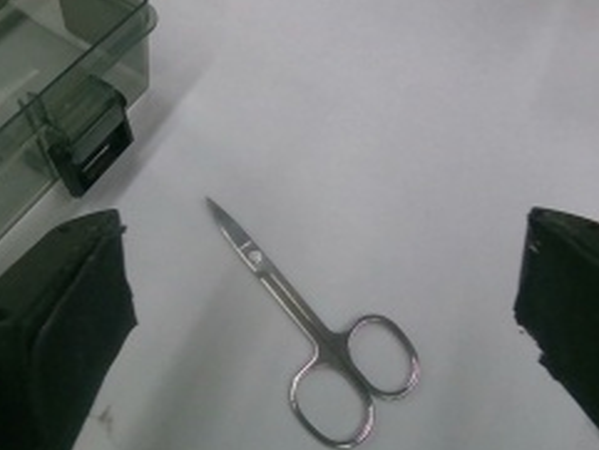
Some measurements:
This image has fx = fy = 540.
As for the spot at pixel (33, 272) and the spot at pixel (436, 239), the farther away is the spot at pixel (436, 239).
The distance between the camera and the spot at pixel (157, 150) comes out to 18.1 centimeters.
The z-distance from the camera to the spot at pixel (55, 379) is 6.6 centimeters.
Looking through the camera, the spot at pixel (431, 53) is about 22.7 centimeters away.
The estimated depth of the spot at pixel (543, 83) from the camera is 23.4 centimeters.
The spot at pixel (33, 272) and the spot at pixel (431, 53) sit about 19.7 centimeters from each other.
